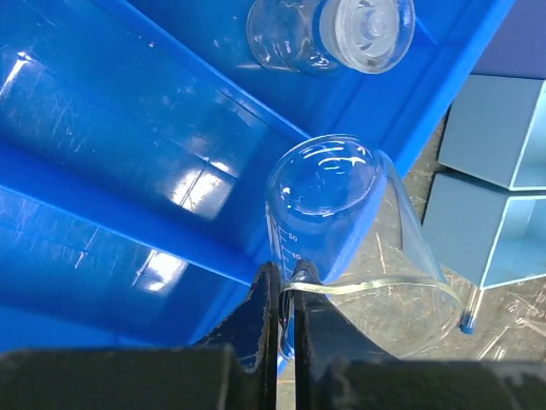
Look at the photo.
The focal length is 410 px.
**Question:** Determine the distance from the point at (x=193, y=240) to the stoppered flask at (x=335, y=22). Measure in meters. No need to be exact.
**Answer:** They're about 0.15 meters apart.

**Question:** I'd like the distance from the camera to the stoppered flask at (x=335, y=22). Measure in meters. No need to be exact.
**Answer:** About 0.16 meters.

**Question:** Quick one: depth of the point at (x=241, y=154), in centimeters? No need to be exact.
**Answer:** Maybe 26 centimeters.

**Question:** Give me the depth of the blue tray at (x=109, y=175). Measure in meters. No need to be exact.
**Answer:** It's roughly 0.23 meters from the lens.

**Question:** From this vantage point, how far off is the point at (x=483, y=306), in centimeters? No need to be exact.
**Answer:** About 44 centimeters from the camera.

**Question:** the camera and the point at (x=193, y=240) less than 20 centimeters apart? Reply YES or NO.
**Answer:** NO

